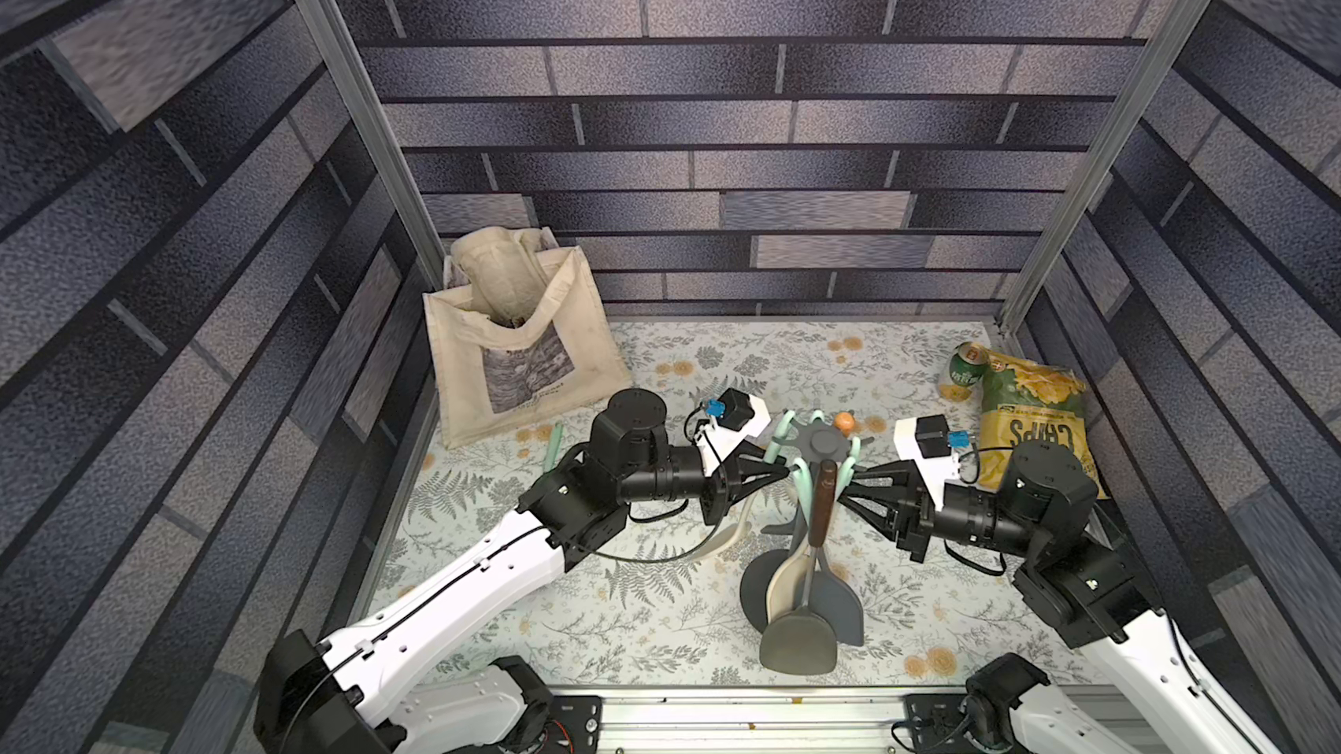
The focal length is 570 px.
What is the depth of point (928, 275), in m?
1.197
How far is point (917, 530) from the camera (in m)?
0.548
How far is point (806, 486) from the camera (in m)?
0.558
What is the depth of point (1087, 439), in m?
0.990
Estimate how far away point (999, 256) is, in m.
1.154
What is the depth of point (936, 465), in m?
0.543
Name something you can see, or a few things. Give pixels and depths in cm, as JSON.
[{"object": "green drink can", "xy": [970, 359], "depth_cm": 102.2}]
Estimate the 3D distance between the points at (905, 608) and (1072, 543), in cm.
37.2
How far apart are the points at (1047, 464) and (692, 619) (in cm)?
55.0
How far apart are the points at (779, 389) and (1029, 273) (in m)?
0.561
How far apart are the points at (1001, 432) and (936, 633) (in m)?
0.358
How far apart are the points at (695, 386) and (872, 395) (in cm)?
34.4
